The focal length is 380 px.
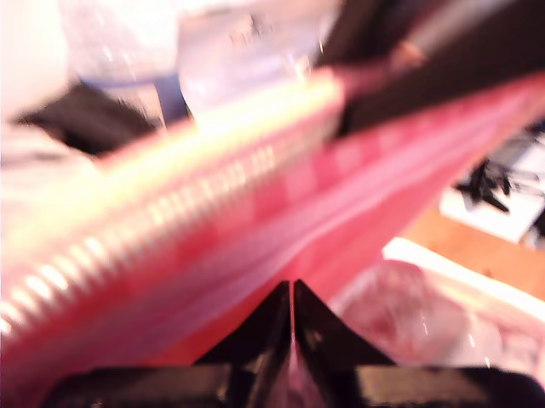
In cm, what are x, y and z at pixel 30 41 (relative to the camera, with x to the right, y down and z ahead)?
(-30.1, -20.3, 46.7)

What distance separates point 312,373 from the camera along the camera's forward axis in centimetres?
9.3

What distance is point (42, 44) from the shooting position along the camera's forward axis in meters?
0.47

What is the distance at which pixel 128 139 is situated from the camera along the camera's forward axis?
423mm

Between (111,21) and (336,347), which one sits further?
(111,21)

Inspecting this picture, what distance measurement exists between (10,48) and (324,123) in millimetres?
528

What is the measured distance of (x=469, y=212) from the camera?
1056 mm

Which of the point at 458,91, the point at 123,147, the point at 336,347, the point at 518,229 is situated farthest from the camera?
the point at 518,229

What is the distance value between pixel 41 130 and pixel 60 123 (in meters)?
0.02

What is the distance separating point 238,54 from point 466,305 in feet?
1.08

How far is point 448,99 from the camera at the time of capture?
0.224ft

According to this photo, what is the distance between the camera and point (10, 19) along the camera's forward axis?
1.459 feet

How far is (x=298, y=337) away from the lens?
0.366 ft

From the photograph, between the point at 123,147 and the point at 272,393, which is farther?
the point at 123,147

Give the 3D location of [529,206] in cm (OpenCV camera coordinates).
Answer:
(69.8, -0.5, 107.6)

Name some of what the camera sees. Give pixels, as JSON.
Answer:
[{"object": "zipper", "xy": [170, 213]}]

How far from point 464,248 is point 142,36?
1.489ft

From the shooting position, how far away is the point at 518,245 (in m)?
0.43
